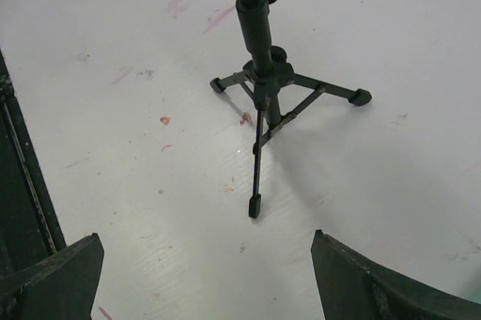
Input: Quick one: lateral offset from the jaws to the stand at pixel <270, 71> in m?
Output: right by 0.045 m
Input: How far ahead of the fingertips, along the approach axis, is the stand at pixel <270, 71> in m?
Output: 0.175 m
